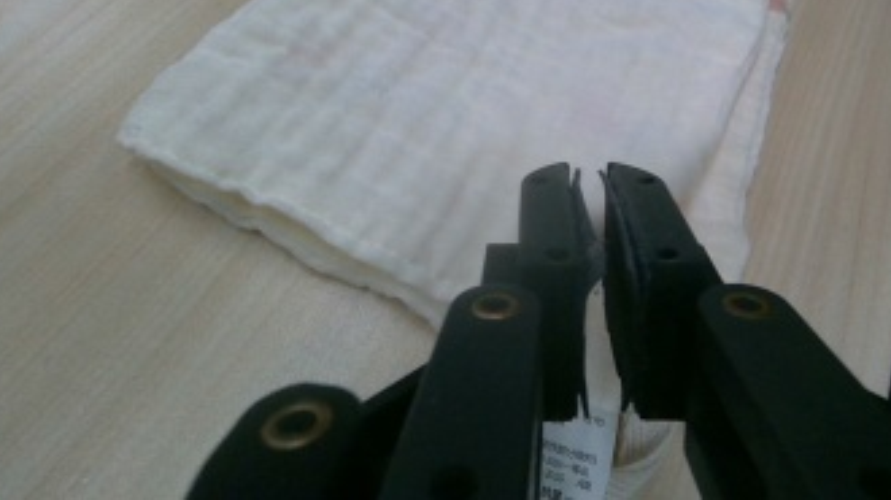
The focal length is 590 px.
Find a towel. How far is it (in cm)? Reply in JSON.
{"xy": [525, 20], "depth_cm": 17.9}
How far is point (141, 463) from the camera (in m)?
0.112
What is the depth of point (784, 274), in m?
0.153
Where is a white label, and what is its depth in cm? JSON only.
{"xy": [576, 439], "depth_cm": 8.8}
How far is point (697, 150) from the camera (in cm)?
16.4
